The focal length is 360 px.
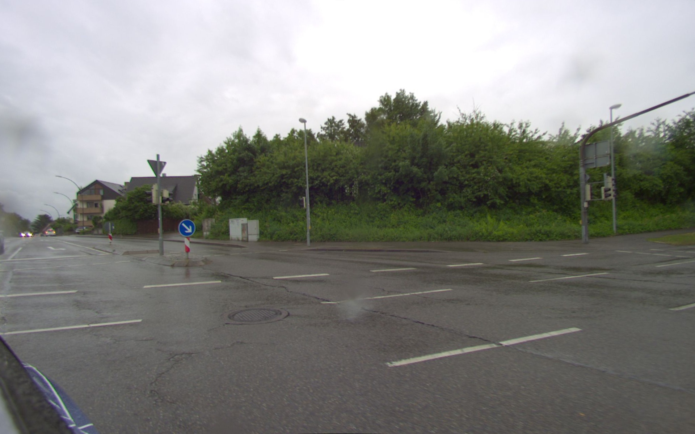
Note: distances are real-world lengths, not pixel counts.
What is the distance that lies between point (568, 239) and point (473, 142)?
8.98m

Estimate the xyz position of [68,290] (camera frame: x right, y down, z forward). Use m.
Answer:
(-5.92, 1.59, 7.83)

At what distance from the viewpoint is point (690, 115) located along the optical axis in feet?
99.6

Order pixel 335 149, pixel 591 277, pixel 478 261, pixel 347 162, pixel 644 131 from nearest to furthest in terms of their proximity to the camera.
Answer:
pixel 591 277
pixel 478 261
pixel 347 162
pixel 335 149
pixel 644 131

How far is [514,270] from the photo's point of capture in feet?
35.3

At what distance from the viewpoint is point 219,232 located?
93.9 feet

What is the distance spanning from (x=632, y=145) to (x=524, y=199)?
12494 millimetres

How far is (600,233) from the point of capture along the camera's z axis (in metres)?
22.3

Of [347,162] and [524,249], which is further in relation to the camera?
[347,162]

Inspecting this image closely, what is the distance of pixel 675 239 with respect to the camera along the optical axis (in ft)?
65.8

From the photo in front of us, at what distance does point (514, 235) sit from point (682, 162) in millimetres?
20157

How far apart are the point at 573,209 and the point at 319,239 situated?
18.1 metres

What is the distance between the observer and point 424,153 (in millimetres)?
24421

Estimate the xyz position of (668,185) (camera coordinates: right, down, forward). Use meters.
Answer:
(25.64, -2.33, 28.40)

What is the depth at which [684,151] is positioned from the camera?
28.4m

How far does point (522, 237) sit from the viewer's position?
68.1 ft

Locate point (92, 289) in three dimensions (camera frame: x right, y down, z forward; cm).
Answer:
(-557, 160, 807)

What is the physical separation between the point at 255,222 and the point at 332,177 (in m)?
6.55

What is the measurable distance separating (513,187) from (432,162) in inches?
231

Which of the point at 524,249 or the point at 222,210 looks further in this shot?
the point at 222,210

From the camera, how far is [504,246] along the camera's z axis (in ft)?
60.1

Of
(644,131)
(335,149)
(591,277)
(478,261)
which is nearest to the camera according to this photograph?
(591,277)
